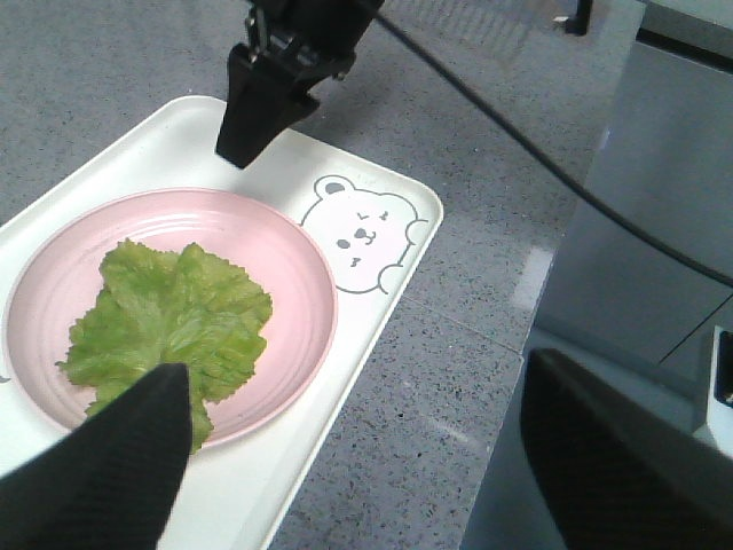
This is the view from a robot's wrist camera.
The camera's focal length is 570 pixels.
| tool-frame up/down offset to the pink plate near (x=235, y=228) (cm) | 7.3 down |
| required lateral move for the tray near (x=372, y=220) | right |
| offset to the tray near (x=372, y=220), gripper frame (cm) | 2.2 right, 7.5 down, 33.5 forward |
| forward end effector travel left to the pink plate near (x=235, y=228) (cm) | 31.3 |
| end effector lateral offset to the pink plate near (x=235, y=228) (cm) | 8.6 left |
